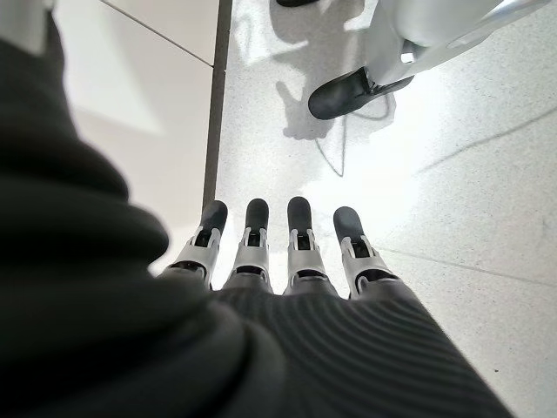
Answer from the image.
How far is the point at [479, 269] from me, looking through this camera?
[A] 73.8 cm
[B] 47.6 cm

[B] 47.6 cm

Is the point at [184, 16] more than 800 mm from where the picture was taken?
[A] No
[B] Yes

[A] No

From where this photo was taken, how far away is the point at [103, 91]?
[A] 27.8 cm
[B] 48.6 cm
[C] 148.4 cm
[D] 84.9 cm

[A] 27.8 cm

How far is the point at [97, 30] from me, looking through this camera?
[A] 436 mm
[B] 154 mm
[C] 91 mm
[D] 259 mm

[D] 259 mm

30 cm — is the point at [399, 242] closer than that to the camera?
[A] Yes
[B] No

[B] No

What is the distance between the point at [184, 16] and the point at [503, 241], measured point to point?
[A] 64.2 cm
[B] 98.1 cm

[A] 64.2 cm

